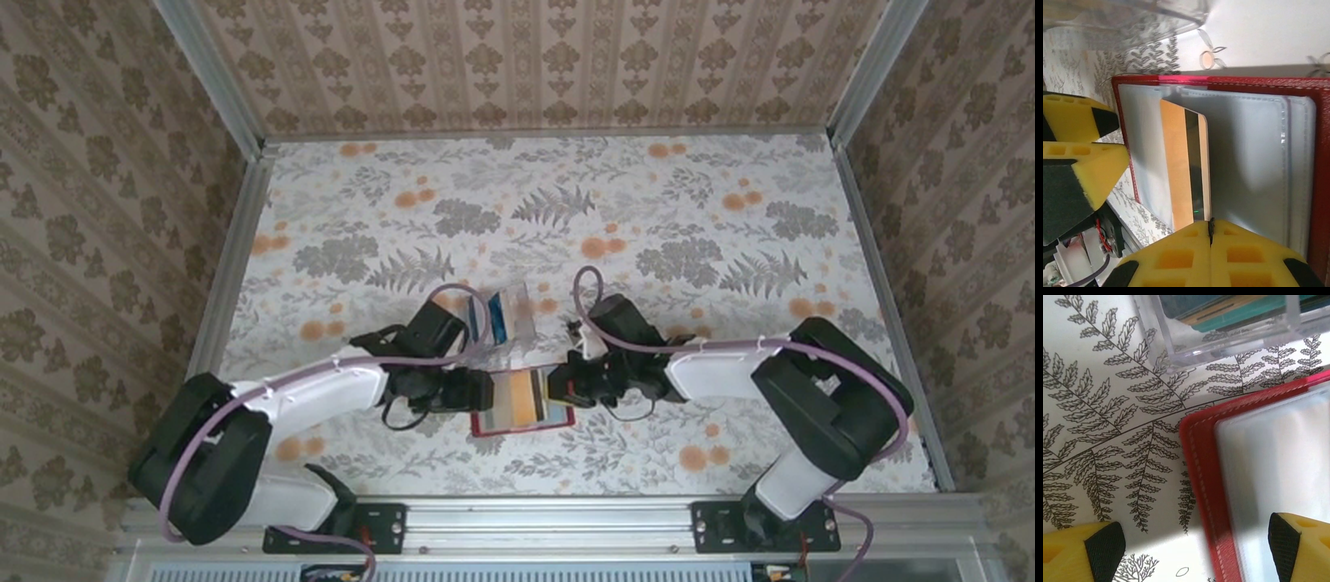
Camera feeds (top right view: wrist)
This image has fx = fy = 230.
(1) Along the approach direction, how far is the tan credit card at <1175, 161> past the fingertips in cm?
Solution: 3.0 centimeters.
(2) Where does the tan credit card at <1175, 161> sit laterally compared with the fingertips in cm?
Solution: Left by 1.6 centimeters.
